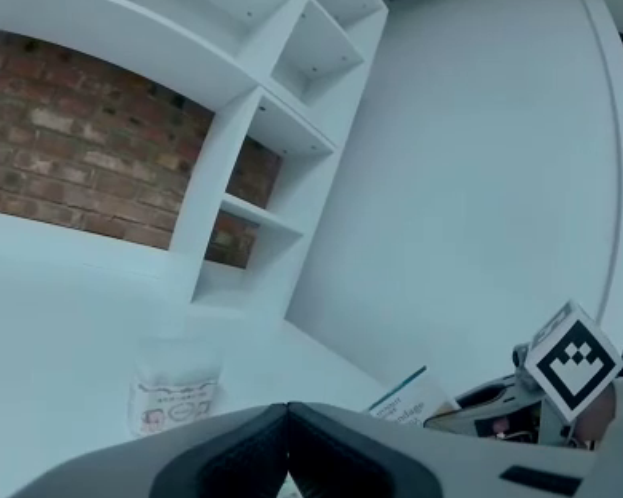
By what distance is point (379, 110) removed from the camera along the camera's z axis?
102.6cm

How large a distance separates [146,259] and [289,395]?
1.698ft

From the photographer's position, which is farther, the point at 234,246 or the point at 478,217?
the point at 234,246

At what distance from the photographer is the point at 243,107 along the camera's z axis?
0.485m

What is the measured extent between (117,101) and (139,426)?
0.744 meters

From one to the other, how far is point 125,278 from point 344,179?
2.954 ft

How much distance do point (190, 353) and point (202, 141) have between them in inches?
27.63

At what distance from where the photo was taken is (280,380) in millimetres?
312

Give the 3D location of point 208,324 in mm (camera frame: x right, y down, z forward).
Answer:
(-191, 138, 404)

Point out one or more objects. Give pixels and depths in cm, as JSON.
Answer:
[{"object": "box", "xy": [404, 398], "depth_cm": 22.6}]

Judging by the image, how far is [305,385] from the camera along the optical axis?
1.072 ft

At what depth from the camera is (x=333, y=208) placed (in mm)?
1056

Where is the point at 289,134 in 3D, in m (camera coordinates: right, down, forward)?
(-0.052, -0.308, 0.632)

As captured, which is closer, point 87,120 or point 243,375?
point 243,375

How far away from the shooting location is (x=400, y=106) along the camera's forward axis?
3.164ft

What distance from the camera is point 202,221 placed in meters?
0.466

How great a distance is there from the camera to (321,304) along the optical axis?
955 millimetres

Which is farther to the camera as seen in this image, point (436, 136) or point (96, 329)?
point (436, 136)
